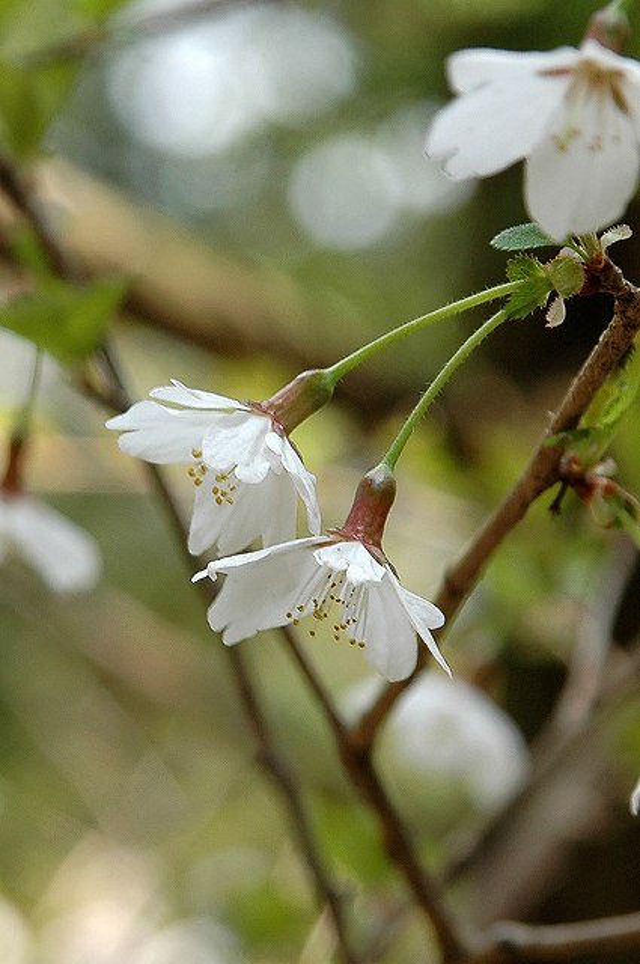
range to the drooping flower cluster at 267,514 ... 0.16m
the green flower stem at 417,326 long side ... 0.02m
